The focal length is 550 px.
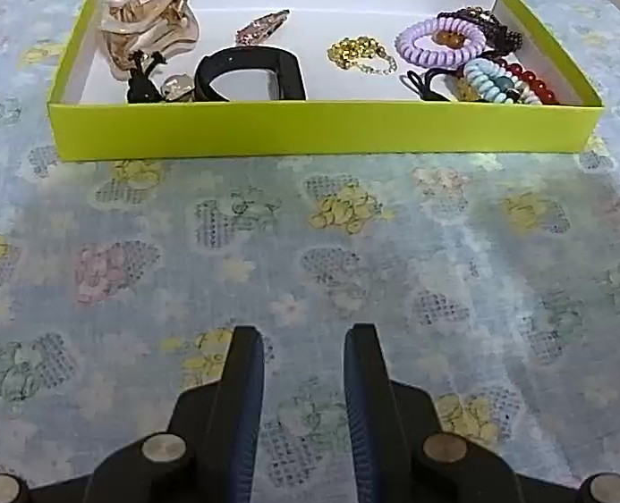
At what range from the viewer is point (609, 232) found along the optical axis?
24.4 cm

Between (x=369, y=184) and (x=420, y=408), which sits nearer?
(x=420, y=408)

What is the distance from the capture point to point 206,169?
244mm

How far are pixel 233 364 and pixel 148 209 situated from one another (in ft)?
0.449

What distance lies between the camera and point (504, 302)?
214mm

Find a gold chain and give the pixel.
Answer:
[359,55]

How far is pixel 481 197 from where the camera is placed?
0.251 meters

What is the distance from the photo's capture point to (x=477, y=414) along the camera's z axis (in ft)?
0.599

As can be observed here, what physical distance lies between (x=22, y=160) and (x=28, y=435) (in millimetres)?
137

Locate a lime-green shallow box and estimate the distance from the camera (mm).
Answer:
(310, 131), 243 mm

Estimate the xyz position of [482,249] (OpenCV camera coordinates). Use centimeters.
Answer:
(7.4, 0.0, 22.9)

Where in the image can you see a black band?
(251, 78)

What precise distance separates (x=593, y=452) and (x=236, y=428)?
0.153 meters

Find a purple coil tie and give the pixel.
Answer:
(439, 42)

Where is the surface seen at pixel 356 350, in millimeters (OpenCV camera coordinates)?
(9, 20, 110)

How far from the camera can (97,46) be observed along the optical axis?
11.64 inches

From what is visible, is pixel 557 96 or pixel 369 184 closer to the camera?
pixel 369 184

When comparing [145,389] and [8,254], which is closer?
[145,389]

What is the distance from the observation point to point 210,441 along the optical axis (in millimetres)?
84

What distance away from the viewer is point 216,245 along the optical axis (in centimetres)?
21.8

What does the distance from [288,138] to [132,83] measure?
83 mm
